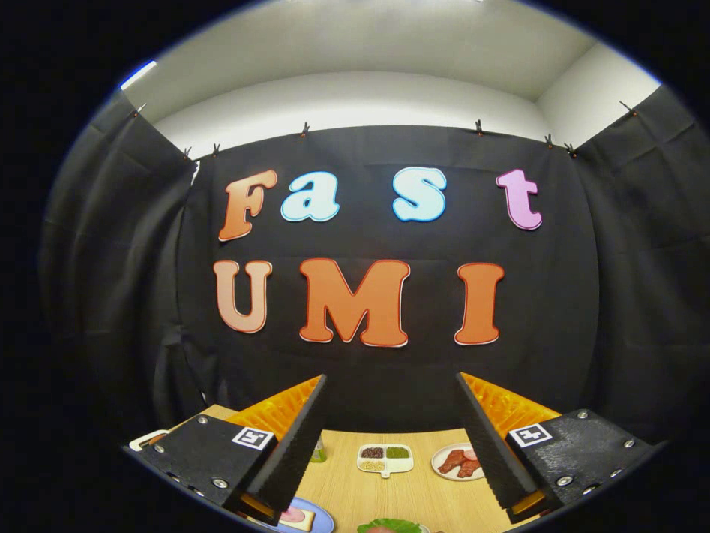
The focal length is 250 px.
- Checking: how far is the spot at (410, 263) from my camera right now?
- 0.753m
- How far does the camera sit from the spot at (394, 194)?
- 0.803m
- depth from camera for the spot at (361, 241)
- 0.797m
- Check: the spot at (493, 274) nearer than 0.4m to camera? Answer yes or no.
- no
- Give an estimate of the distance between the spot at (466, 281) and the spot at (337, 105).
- 1.382m
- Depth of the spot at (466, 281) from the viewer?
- 0.711m
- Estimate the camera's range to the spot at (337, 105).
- 1.206m
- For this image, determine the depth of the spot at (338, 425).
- 0.724m
